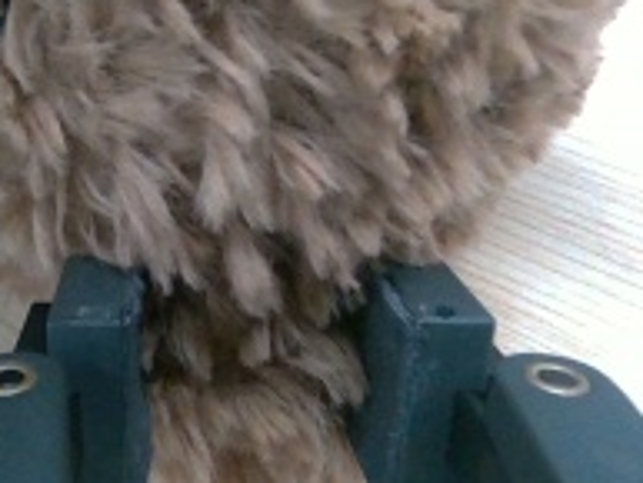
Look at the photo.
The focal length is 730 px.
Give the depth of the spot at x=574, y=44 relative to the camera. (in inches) around 3.2 inches
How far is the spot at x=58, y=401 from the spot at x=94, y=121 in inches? around 1.1 inches
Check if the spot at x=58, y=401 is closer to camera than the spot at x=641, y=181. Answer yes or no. yes
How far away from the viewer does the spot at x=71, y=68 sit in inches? around 2.7 inches
